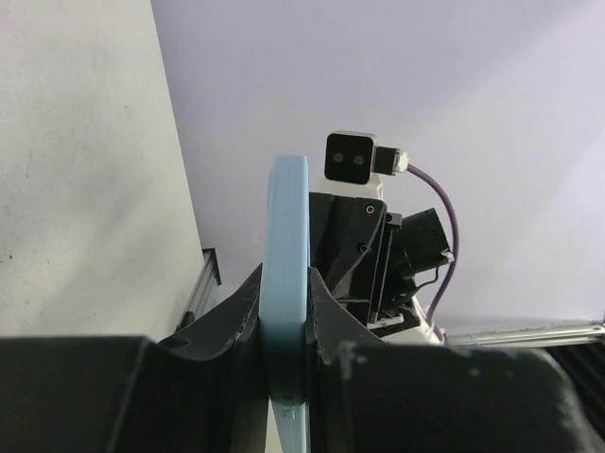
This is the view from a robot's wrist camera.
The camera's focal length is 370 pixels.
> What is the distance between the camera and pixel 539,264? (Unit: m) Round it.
0.87 m.
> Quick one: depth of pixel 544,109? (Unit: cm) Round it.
73 cm.
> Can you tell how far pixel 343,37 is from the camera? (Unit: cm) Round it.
65 cm.
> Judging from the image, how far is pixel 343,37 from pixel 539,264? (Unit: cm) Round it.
68 cm.
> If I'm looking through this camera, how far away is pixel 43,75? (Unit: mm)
306 mm.
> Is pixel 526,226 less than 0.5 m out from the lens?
No.
